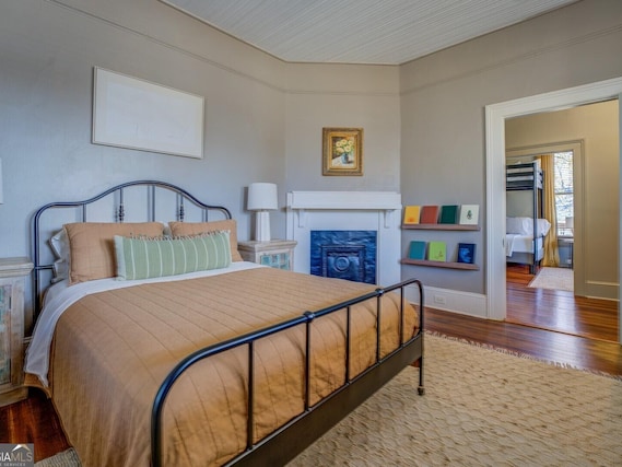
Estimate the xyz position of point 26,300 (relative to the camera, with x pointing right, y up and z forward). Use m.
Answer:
(-2.02, -0.47, 2.27)

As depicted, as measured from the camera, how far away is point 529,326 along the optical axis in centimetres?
319

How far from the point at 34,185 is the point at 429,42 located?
4.04m

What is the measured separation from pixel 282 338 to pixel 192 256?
1409 mm

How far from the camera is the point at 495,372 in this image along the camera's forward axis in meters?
2.22

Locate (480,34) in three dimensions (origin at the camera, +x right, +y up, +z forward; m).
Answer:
(1.87, 2.19, 3.46)

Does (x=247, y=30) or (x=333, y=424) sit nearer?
(x=333, y=424)

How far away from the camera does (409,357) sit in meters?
1.85

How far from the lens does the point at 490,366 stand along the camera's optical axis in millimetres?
2302

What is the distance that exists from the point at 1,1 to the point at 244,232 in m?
2.55

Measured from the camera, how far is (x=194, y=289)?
187 centimetres

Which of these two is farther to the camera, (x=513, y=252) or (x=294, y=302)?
(x=513, y=252)

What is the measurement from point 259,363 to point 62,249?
2.03 metres

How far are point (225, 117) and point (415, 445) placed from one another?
3.33m

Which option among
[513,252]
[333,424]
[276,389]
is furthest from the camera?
[513,252]

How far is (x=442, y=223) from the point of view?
147 inches

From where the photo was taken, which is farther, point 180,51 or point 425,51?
point 425,51

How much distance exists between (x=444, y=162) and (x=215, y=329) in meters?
3.46

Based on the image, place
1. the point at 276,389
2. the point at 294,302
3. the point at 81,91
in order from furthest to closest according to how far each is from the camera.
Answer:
the point at 81,91, the point at 294,302, the point at 276,389

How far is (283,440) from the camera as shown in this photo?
3.49 feet

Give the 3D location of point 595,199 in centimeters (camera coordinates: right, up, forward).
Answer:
(380, 45, 418)

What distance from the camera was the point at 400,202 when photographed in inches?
162

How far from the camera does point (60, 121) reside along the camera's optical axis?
7.84 ft
